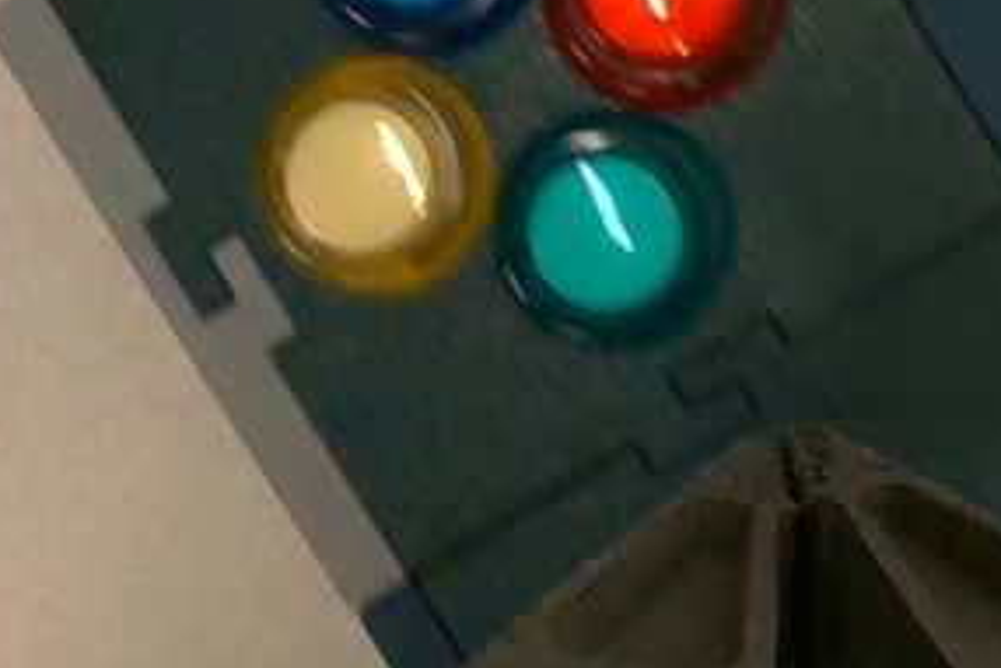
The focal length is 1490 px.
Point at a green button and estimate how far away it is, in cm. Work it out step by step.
Location: (603, 215)
Edge pixels: (570, 161), (642, 305)
Apparent size = sqrt((642 - 570)**2 + (305 - 161)**2) = 161 px
True size ~ 2.1 cm
Distance from the camera = focal length * true size / apparent size = 1490 * 2.1 / 161 = 19.4 cm
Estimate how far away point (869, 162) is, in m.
0.20
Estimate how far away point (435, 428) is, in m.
0.21
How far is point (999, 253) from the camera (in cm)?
20.0
